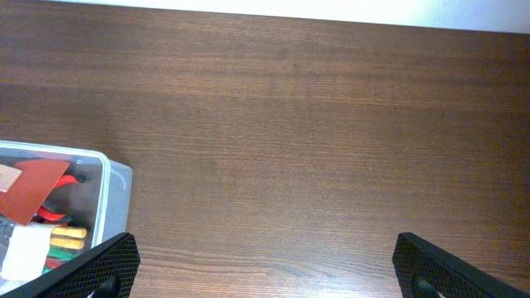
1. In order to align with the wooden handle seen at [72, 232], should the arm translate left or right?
left
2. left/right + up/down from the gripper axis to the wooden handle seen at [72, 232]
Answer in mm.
262 to the left / 185 down
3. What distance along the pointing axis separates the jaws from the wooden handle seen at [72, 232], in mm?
210
